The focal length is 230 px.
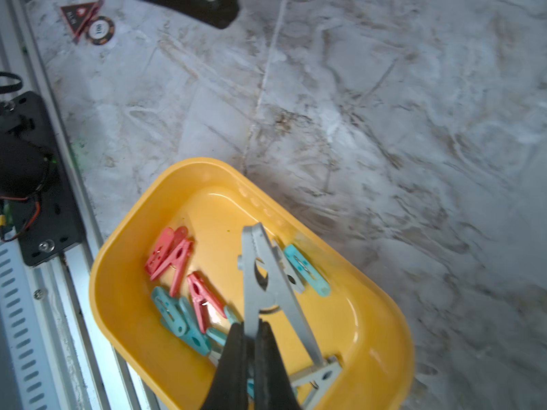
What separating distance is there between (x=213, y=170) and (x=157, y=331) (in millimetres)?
155

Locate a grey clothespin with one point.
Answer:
[262, 281]

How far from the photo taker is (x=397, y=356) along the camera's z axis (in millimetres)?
189

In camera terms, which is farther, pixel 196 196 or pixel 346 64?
pixel 346 64

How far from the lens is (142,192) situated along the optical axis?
0.256 meters

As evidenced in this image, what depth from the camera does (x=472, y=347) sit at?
240 millimetres

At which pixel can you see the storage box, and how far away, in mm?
[113,255], 189 mm

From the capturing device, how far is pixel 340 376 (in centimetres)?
22.8

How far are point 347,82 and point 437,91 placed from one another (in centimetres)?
10.0

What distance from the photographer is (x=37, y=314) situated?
0.757 ft

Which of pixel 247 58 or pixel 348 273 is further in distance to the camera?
pixel 247 58

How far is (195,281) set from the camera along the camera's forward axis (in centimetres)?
22.8

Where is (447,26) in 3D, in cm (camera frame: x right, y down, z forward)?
(20.5, -19.9, 29.5)

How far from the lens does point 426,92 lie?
281 millimetres

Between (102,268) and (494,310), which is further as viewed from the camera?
(494,310)

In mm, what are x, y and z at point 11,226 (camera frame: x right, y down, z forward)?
(-306, 24, 240)

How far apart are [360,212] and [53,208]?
34.5 cm

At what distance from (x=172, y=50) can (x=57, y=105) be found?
16.5cm

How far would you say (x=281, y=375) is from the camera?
0.068m
